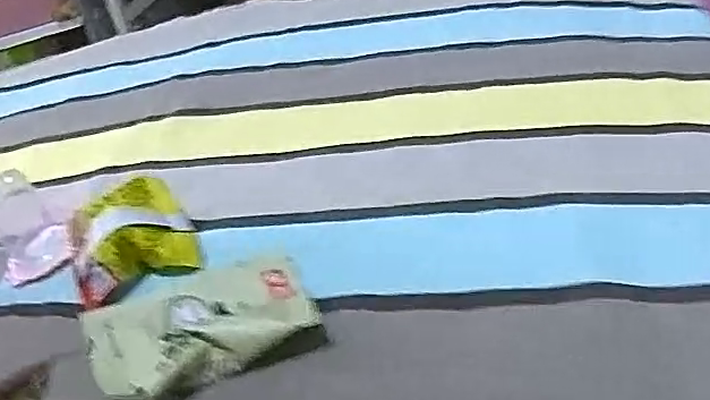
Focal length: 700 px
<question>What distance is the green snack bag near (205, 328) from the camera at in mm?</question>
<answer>about 225mm</answer>
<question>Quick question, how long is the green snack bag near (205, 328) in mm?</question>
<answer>about 78mm</answer>
